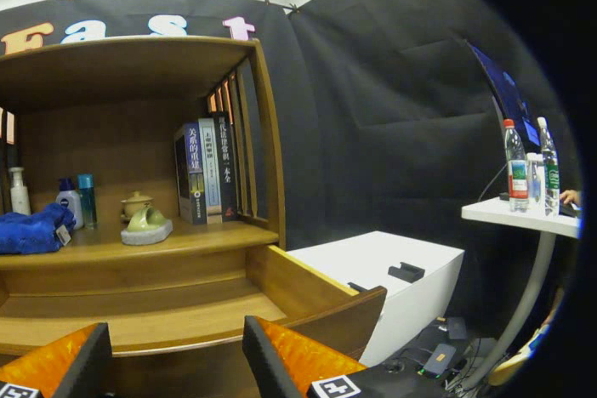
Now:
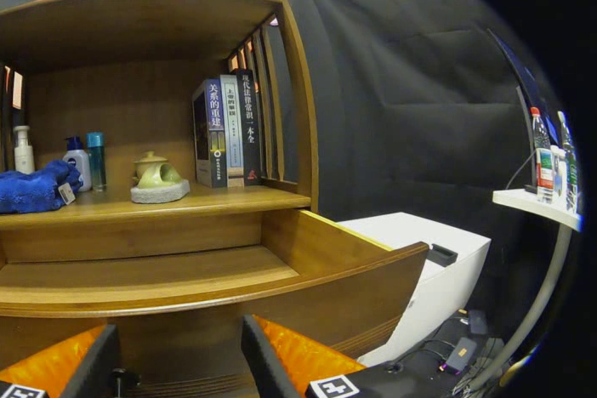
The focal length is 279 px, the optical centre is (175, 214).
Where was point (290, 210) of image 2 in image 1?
[261, 246]
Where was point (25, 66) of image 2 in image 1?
[17, 106]
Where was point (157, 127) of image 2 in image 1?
[142, 166]
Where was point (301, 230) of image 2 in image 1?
[274, 266]
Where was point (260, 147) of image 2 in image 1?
[236, 185]
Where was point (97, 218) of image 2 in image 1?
[92, 259]
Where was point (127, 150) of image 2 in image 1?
[115, 189]
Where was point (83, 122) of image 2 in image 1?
[73, 160]
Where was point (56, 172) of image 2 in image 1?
[53, 216]
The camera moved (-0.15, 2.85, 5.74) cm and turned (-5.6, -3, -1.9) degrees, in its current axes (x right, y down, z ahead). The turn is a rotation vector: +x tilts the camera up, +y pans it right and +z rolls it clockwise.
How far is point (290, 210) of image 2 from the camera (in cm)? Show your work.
Same point in image 1: (261, 246)
Lens distortion: too large to triangulate
Depth ~ 38.7 cm
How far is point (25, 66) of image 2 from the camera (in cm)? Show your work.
Same point in image 1: (17, 106)
Lens distortion: too large to triangulate
Depth ~ 52.8 cm
